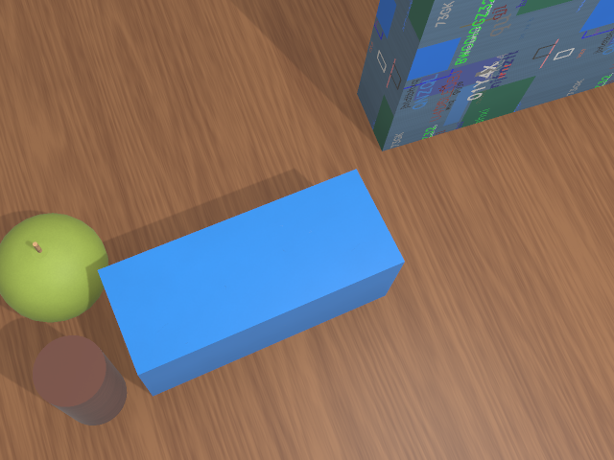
what depth is the point at (x=306, y=291) at
Report lengths in centimetres. Reply in plain English.
From the viewpoint of this photo, the point at (x=306, y=291) is 40.7 centimetres away.
please estimate depth for the cylinder at (x=80, y=380)
Report lengths in centimetres. Reply in plain English.
The estimated depth of the cylinder at (x=80, y=380) from the camera is 37.8 centimetres.
So how far is the cylinder at (x=80, y=380) from the block at (x=251, y=281)? Report lengths in centimetres. Reply in plain English.
The distance of the cylinder at (x=80, y=380) from the block at (x=251, y=281) is about 9.8 centimetres.
depth of the block at (x=251, y=281)
Report lengths in centimetres. Reply in plain English.
The z-distance from the camera to the block at (x=251, y=281) is 40.8 centimetres.
Estimate how far from the lens the point at (x=257, y=306) is. Report lengths in centimetres. Reply in plain English.
The range from the camera to the point at (x=257, y=306) is 40.3 centimetres.
